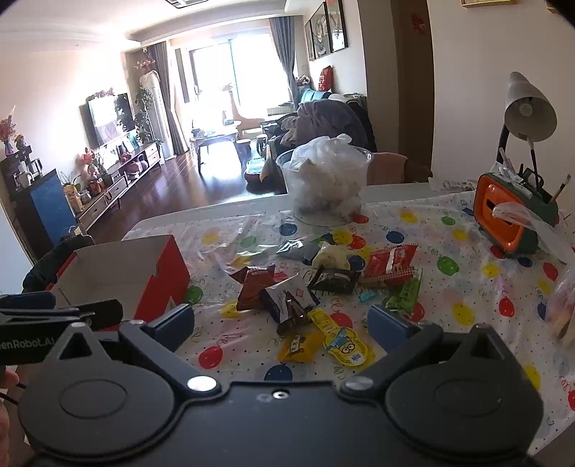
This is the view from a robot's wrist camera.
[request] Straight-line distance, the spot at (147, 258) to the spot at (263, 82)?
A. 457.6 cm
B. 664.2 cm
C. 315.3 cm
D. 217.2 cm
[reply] A
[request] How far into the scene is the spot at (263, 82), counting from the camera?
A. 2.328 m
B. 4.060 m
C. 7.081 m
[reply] B
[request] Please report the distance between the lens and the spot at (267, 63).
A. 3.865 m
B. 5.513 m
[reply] A
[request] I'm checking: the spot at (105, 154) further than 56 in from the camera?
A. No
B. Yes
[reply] B
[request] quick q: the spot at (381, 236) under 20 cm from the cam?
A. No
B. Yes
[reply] A
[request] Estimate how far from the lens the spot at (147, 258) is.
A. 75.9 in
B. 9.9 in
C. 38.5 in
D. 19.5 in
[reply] D
